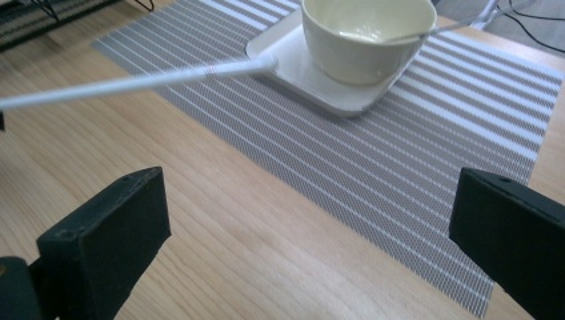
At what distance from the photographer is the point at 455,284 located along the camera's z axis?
190mm

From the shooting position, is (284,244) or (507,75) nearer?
(284,244)

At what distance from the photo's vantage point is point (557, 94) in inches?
11.76

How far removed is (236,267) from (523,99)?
322mm

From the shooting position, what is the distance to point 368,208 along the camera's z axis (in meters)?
0.22

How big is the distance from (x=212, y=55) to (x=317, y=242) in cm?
23.5

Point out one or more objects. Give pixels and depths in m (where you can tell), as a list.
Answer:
- bowl (363, 36)
- square plate (293, 66): 0.310 m

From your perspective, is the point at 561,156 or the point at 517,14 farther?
the point at 517,14

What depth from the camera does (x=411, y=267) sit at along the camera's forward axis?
0.643ft

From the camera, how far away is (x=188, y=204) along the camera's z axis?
0.22 m

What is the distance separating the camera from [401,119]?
27.3 centimetres

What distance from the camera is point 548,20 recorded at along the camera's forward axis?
1556 millimetres

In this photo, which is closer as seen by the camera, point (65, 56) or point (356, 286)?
point (356, 286)

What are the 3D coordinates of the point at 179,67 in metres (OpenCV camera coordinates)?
(-0.111, -0.099, 0.311)

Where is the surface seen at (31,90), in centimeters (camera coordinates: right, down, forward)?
(-25.2, -7.0, 28.9)

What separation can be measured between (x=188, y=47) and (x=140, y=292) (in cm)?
26.1

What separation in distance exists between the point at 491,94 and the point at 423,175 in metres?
0.14

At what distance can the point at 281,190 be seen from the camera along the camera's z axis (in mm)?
228
